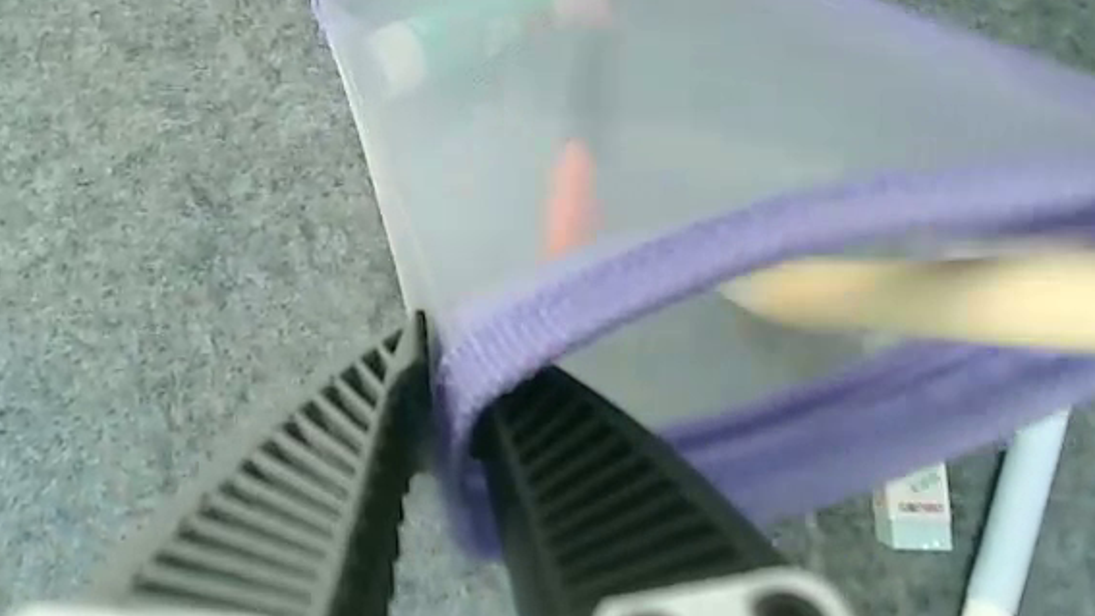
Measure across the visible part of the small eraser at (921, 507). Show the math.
Physical size ≈ 2.0 cm
Edges: (875, 507), (949, 507)
Apparent size = 949 - 875 = 74 px
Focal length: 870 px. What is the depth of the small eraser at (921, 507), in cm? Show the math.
Depth = focal length * physical size / apparent size = 870 * 2.0 / 74 = 23.5 cm
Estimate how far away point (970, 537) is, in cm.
25.2
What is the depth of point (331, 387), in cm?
11.1
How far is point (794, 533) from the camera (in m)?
0.25
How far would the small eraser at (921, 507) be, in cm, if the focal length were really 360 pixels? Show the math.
Depth = focal length * physical size / apparent size = 360 * 2.0 / 74 = 9.7 cm
